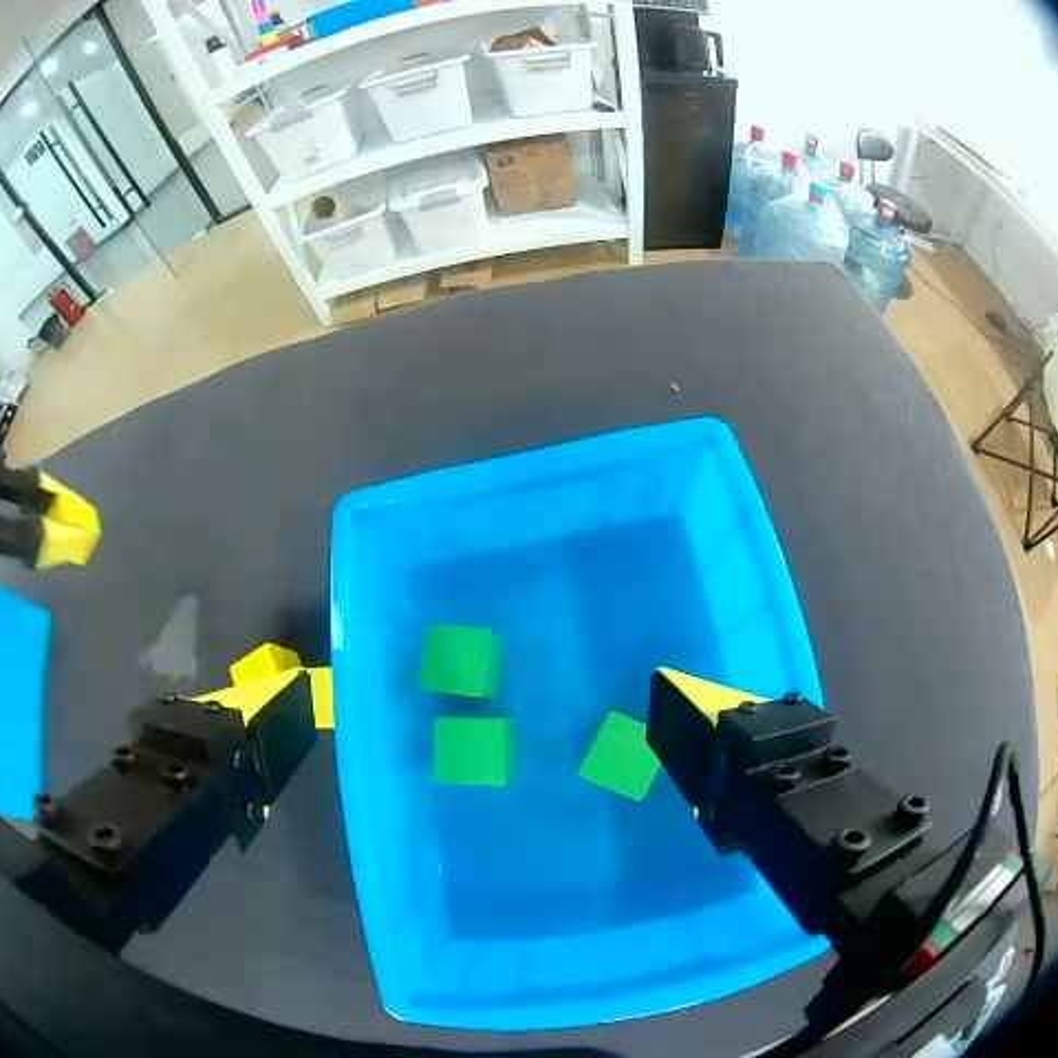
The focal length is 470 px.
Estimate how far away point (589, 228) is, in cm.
125.4
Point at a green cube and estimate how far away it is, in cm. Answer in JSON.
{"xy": [622, 761], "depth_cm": 15.8}
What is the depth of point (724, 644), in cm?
19.2
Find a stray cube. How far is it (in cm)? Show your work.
Location: (461, 662)
Edge pixels: (424, 655), (498, 666)
Apparent span = √((498 - 424)² + (666 - 655)²) = 75 px
Actual span ≈ 3.2 cm
Depth = focal length × actual span / apparent span = 470 × 3.2 / 75 = 20.1 cm
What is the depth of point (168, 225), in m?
2.249
